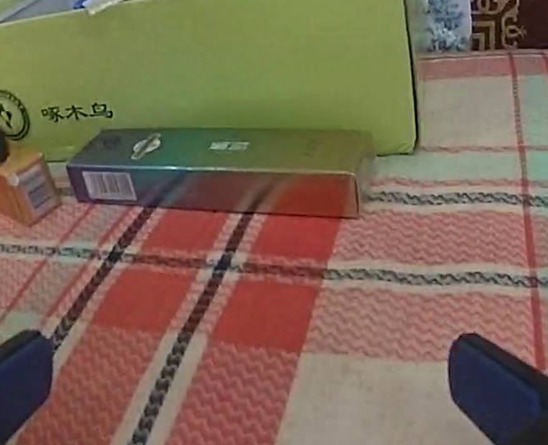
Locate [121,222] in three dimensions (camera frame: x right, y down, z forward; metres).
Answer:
(-0.070, 0.001, 0.283)

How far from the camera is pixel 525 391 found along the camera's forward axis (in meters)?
0.096

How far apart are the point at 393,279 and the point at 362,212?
0.044m

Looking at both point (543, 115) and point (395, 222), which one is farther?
point (543, 115)

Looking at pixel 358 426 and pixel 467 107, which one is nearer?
pixel 358 426

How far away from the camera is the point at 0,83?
320mm

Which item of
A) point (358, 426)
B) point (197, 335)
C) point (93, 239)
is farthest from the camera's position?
point (93, 239)

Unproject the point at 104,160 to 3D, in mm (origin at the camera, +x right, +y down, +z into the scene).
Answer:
(-82, -30, 291)

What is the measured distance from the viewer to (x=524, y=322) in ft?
0.643

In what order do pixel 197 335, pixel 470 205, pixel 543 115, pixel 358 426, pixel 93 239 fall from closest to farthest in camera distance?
pixel 358 426, pixel 197 335, pixel 470 205, pixel 93 239, pixel 543 115

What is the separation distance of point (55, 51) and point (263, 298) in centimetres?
17.3

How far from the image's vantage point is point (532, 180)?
0.852ft

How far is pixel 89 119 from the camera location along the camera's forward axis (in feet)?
1.048

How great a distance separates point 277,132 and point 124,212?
82 millimetres

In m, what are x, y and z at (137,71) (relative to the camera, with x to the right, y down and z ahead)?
(-0.067, -0.074, 0.294)

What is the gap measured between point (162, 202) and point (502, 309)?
6.28 inches

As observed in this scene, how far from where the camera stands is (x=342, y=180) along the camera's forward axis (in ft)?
0.826

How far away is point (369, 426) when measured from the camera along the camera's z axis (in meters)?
0.174

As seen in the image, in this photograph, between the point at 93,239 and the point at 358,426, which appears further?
the point at 93,239

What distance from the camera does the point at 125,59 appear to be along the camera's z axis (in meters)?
0.291

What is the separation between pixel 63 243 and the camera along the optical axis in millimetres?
274

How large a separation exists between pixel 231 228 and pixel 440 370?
0.380 feet

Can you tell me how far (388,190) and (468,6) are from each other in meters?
0.191
